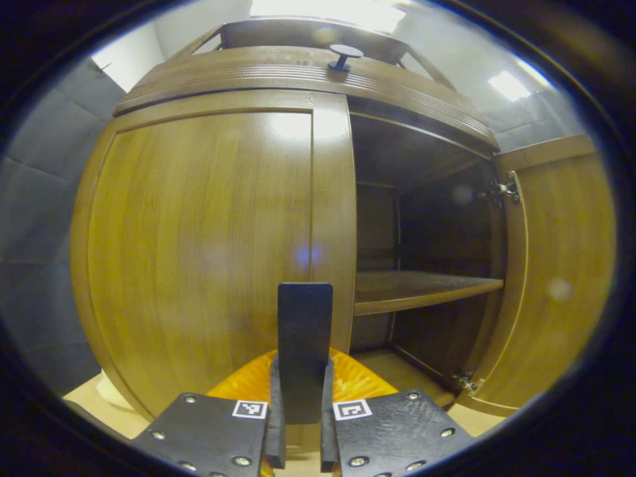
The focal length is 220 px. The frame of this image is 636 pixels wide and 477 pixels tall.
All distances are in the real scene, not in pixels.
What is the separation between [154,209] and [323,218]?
0.132 meters

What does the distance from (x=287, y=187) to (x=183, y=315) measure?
134mm

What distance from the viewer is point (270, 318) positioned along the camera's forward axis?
13.7cm

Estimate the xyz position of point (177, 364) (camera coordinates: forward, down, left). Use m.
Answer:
(0.117, 0.120, 0.113)

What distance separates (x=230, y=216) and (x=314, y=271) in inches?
2.90

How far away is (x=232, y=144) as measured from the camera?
14.4cm

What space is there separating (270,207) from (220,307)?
8.9cm

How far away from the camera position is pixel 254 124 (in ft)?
0.488

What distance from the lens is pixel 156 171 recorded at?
0.426ft

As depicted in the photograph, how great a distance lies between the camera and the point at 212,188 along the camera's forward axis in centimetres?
13.8

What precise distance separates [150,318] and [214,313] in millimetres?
61

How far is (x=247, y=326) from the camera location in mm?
133

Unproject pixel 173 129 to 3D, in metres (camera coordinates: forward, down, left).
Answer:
(0.135, -0.115, 0.127)

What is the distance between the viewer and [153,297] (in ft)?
0.397

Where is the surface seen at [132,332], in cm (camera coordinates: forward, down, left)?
(11.2, 9.3, 15.7)

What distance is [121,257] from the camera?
0.118 m

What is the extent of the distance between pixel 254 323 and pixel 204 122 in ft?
0.635

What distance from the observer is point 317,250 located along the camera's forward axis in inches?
5.68
